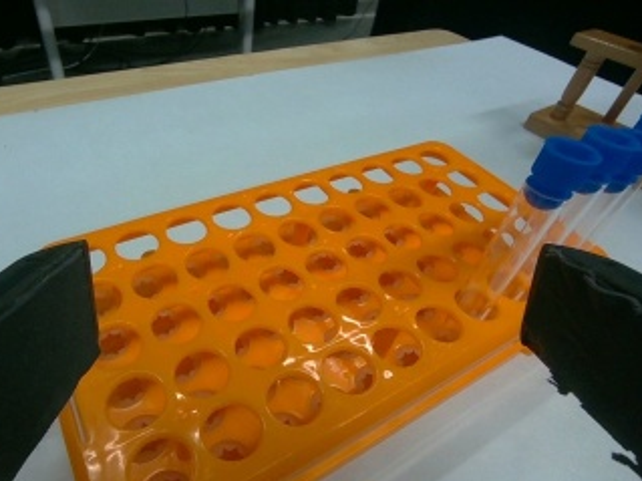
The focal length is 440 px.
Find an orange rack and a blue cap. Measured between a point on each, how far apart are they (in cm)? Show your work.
Orange rack: at (290, 337), depth ≈ 16.1 cm
Blue cap: at (568, 159), depth ≈ 13.0 cm
Gap in the image plane ≈ 10.1 cm
Depth gap = 16.1 − 13.0 = 3.1 cm
Straight-line distance = √(gap in the image plane² + depth gap²) = √(10.1² + 3.1²) = 10.6 cm
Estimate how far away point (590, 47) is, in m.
0.345
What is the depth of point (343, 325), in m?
0.167
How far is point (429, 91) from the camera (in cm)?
44.9
